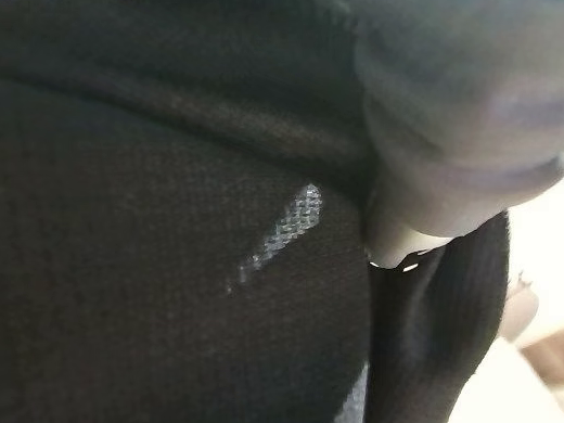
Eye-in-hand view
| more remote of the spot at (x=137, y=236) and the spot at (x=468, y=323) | spot at (x=468, y=323) |
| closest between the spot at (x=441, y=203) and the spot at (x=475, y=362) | spot at (x=441, y=203) |
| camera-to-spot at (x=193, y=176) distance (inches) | 2.5 |
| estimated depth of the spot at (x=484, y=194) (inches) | 2.5 |
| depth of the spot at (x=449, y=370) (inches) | 3.4 |
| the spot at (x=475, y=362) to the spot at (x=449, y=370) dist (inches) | 0.3 |
